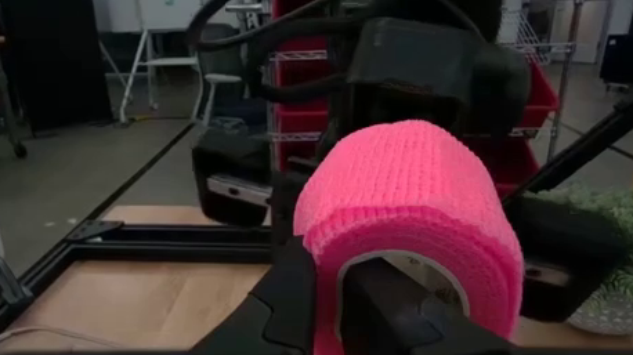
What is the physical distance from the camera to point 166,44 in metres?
4.70

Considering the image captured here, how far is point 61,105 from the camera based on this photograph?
3.92 metres

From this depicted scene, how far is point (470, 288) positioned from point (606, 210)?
1.288 ft

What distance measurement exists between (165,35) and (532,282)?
16.469 feet

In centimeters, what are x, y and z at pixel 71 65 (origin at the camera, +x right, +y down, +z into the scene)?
(-224.9, -102.6, 392.7)

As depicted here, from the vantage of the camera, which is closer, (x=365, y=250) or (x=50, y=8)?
(x=365, y=250)

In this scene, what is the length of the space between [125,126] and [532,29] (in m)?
3.63

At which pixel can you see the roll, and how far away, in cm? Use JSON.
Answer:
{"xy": [412, 227], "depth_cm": 9.0}

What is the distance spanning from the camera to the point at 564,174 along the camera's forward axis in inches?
20.50

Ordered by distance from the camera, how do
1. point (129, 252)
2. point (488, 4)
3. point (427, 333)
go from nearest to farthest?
point (427, 333) → point (488, 4) → point (129, 252)

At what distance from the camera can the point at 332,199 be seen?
99 mm

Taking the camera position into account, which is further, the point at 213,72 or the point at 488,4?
the point at 213,72

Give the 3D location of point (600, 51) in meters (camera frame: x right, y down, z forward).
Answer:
(3.184, -1.415, 5.255)

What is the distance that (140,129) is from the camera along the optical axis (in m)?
4.25

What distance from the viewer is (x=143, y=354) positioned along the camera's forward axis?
3.4cm

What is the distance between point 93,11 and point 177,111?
47.62 inches

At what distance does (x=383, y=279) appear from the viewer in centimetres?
8.1

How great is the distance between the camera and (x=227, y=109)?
2981 mm
